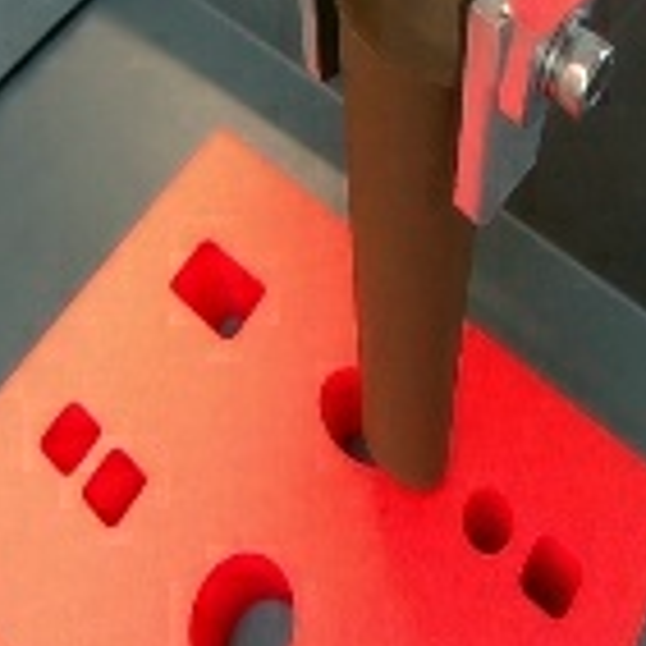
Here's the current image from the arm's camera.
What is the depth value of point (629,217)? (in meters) 0.311 meters, roughly.
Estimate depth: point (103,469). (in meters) Estimated at 0.276 meters.
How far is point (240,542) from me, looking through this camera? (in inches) 10.2 inches from the camera.
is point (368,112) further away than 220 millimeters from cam No
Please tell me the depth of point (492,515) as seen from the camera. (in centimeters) Maybe 26.3 centimeters.
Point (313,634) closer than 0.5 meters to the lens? Yes
